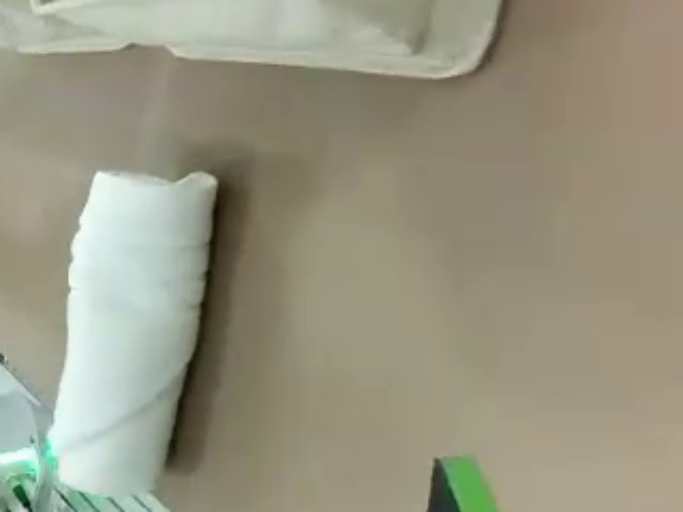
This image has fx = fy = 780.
Operator: From where the camera sits, does the white towel at <135, 324> lie nearer than the surface at <675, 476>?
Robot: no
Operator: From where this photo was taken, how far away is the surface at <309, 213> (inches)?
Robot: 17.2
Operator: Where along the depth axis is the surface at <519, 333>, counting from the camera (inches)?
Robot: 13.4
Operator: Could you estimate how far the surface at <198, 480> is from the camera (inches)?
Robot: 19.4
Operator: Looking at this photo, would you say the surface at <63, 495> is nearer to the camera than the surface at <525, 311>?
Robot: no
Operator: How far into the scene is the surface at <617, 13>, counting from the camera (inches)?
Robot: 12.3
